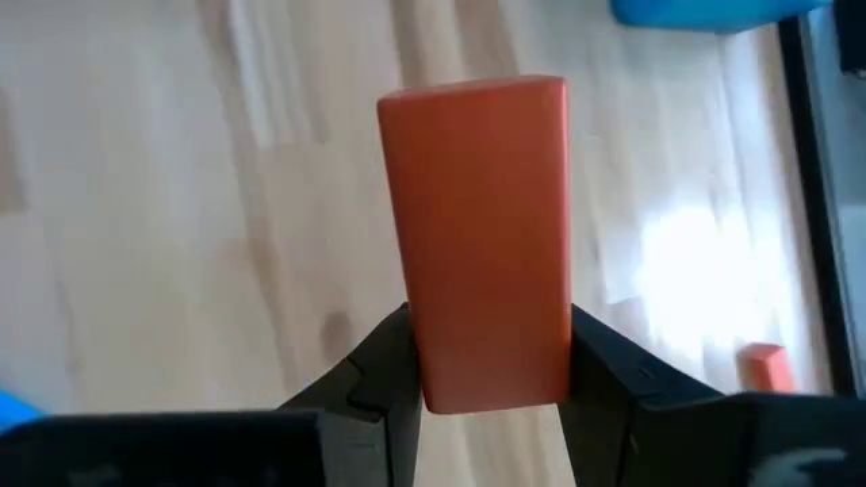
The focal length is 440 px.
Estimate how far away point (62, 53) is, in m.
0.192
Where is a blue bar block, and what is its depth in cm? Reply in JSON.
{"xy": [16, 406], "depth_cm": 17.7}
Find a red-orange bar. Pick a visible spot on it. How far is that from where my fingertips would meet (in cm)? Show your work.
Where the fingertips would meet: pixel (483, 319), depth: about 10.9 cm
Red-orange bar: pixel (474, 134), depth: about 7.2 cm
Ahead = object depth - fingertip depth = 7.2 - 10.9 = -3.7 cm
Right of the fingertips: about -0.5 cm
Down from the fingertips: about -3.6 cm
Total distance = sqrt(ahead^2 + right^2 + down^2) = sqrt((-3.7)^2 + (-0.5)^2 + (-3.6)^2) = 5.2 cm
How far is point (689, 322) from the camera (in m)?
0.359
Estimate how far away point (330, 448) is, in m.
0.043
